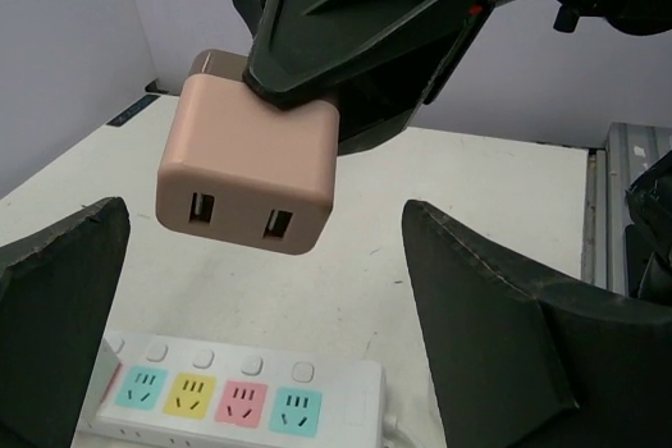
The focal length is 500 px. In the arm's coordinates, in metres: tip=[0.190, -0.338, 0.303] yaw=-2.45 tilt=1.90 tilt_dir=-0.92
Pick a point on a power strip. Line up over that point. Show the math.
Power strip: pixel (251, 400)
Going straight down, the gripper lands at: (262, 210)
Gap right in the image ≈ -0.052 m
Gap up in the image ≈ 0.102 m (measured in the arm's xy plane; from this camera angle, the point appears below the landing spot)
Image right, in the arm's axes = (cos(yaw), sin(yaw)) = (cos(-2.45), sin(-2.45)) = (-0.770, -0.638)
Image up, in the arm's axes = (-sin(yaw), cos(yaw)) = (0.638, -0.770)
Move = gap right × image right + gap up × image up = -0.052 × (-0.770, -0.638) + 0.102 × (0.638, -0.770) = (0.105, -0.045) m
New position = tip + move = (0.190, -0.338) + (0.105, -0.045) = (0.295, -0.383) m
Length of the move = √(0.105² + (-0.045)²) = 0.114 m
Lined up already (within 0.02 m)? 0.114 ≥ 0.02, so no
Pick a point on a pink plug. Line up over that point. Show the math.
Pink plug: pixel (246, 156)
Going straight down, the gripper lands at: (262, 210)
Gap right in the image ≈ 0.002 m
Gap up in the image ≈ -0.023 m (measured in the arm's xy plane; from this camera angle, the point appears above the landing spot)
Image right, in the arm's axes = (cos(yaw), sin(yaw)) = (cos(-2.45), sin(-2.45)) = (-0.770, -0.638)
Image up, in the arm's axes = (-sin(yaw), cos(yaw)) = (0.638, -0.770)
Move = gap right × image right + gap up × image up = 0.002 × (-0.770, -0.638) + (-0.023) × (0.638, -0.770) = (-0.016, 0.016) m
New position = tip + move = (0.190, -0.338) + (-0.016, 0.016) = (0.174, -0.322) m
Length of the move = √((-0.016)² + 0.016²) = 0.023 m
Lined up already (within 0.02 m)? 0.023 ≥ 0.02, so no
